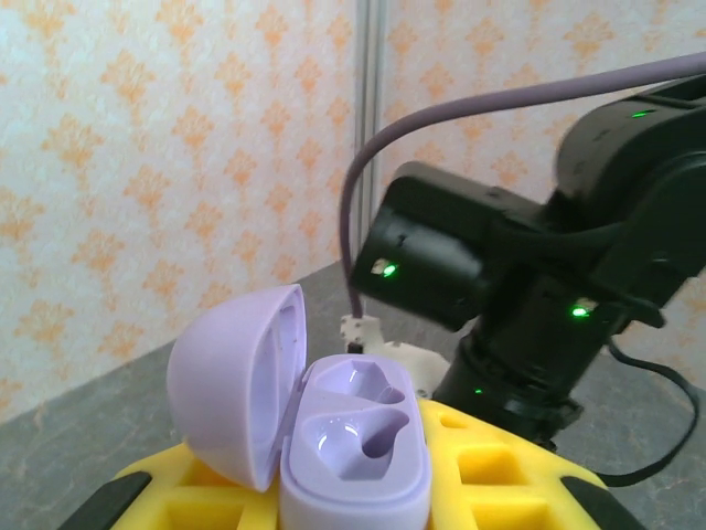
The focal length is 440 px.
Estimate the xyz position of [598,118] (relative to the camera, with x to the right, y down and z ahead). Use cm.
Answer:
(11.0, -6.4, 18.8)

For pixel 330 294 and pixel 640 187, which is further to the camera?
pixel 330 294

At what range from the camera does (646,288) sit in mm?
161

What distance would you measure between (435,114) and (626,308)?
0.113 meters

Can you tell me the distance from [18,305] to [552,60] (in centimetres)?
72.4

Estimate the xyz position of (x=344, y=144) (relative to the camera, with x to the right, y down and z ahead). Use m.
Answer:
(-0.005, -0.222, 0.792)

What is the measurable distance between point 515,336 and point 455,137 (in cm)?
58.1

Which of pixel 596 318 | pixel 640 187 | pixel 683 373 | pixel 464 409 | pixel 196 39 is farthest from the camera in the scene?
pixel 683 373

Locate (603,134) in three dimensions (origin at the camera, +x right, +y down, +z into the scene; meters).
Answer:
(0.102, -0.052, 0.171)

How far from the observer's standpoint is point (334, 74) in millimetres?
721

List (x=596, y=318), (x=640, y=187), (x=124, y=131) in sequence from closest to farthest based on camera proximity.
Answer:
(x=640, y=187)
(x=596, y=318)
(x=124, y=131)

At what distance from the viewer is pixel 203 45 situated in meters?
0.534

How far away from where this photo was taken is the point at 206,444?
0.055 meters

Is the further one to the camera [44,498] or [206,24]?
[206,24]

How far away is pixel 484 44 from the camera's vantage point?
25.22 inches

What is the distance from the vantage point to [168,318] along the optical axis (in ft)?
1.985

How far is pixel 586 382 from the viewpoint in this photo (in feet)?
1.826

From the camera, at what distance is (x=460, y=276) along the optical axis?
190mm

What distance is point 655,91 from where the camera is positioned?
0.609ft

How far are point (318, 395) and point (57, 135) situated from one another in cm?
49.5

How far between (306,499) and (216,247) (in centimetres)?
61.7

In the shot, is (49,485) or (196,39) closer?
(49,485)

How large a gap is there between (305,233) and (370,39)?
34.7cm
